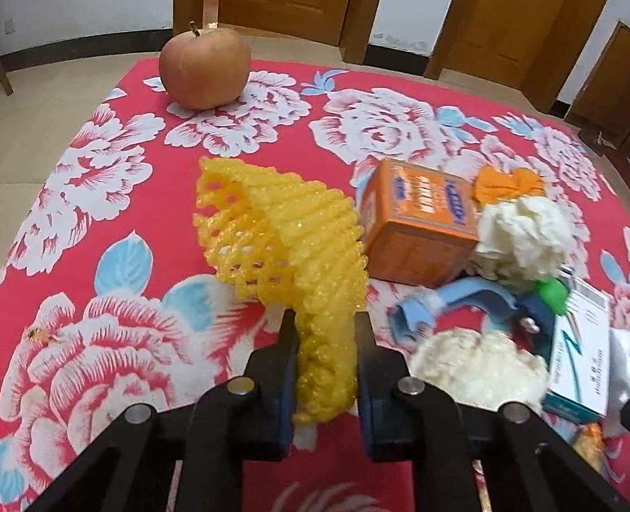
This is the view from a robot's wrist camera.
**What's the range from the camera to point (528, 375)?
a: 5 centimetres
b: 21 centimetres
c: 11 centimetres
d: 43 centimetres**
c

**What is the depth value of point (367, 398)?
a: 11 centimetres
b: 17 centimetres
c: 5 centimetres
d: 8 centimetres**
d

**Point (165, 86) — depth?
a: 13 centimetres
b: 8 centimetres
c: 33 centimetres
d: 21 centimetres**
d

**How far is point (367, 398) located from point (450, 192)?
a: 17 centimetres
b: 11 centimetres**
b

**Find the depth of point (396, 34).
a: 142 centimetres
b: 252 centimetres
c: 445 centimetres
d: 80 centimetres**
a

